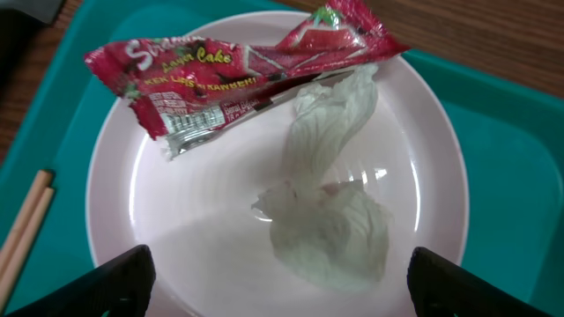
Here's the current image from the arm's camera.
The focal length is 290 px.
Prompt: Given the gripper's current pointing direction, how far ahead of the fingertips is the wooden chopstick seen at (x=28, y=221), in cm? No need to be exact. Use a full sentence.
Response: Along the tool axis, the wooden chopstick seen at (x=28, y=221) sits beyond the tool tip by 6cm.

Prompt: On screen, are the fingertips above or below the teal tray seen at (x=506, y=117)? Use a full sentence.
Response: The fingertips appear below the teal tray seen at (x=506, y=117) in the picture.

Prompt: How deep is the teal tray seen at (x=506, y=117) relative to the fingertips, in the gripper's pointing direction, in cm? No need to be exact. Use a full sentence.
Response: Counting only the direction the gripper points, the teal tray seen at (x=506, y=117) is ahead of the jaw tips by 7cm.

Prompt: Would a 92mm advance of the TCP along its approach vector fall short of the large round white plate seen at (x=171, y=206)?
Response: no

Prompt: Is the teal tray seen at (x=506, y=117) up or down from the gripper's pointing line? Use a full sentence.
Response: In the end effector's frame, pointing straight at the teal tray seen at (x=506, y=117) requires the gripper to move up.

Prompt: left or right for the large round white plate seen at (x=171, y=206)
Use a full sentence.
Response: Horizontally, the large round white plate seen at (x=171, y=206) is offset from the gripper to the left.

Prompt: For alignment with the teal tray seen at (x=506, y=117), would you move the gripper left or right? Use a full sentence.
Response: In the photo, the teal tray seen at (x=506, y=117) is found to the right of the gripper.

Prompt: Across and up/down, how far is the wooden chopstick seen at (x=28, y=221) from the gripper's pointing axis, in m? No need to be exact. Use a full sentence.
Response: In gripper coordinates, pointing the fingers straight at the wooden chopstick seen at (x=28, y=221) calls for a shift of 0.15m left and 0.03m down.

